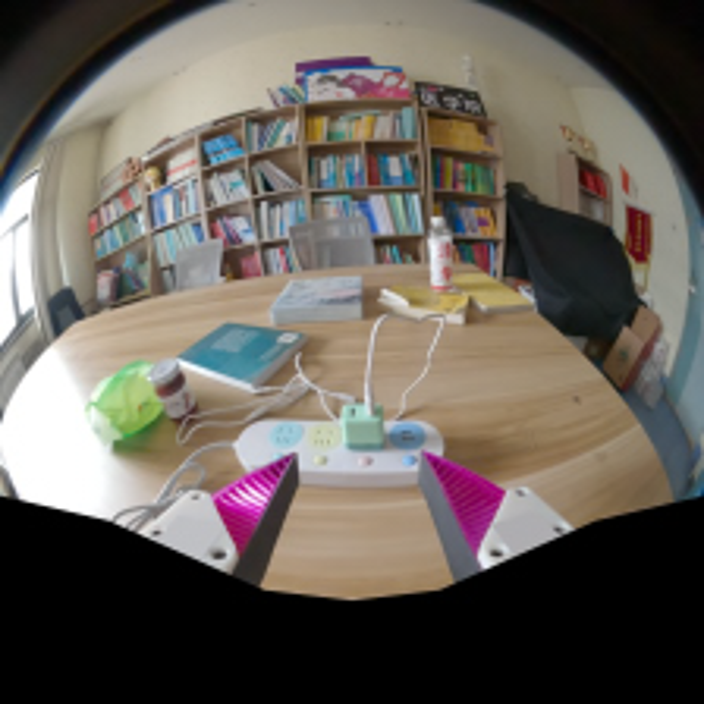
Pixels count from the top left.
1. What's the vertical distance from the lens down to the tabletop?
The camera is at 263 mm.
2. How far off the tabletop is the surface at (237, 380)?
Its height is 17 mm.
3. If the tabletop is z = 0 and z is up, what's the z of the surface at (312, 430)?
Its height is 30 mm.
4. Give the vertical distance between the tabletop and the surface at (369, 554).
It's 0 mm up.
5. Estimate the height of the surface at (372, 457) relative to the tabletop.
It's 30 mm up.
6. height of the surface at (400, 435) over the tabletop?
It's 30 mm up.
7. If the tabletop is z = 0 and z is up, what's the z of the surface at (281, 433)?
Its height is 30 mm.
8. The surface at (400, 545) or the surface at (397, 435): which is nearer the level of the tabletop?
The surface at (400, 545) is lower.
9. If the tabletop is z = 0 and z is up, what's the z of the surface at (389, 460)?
It's 30 mm up.
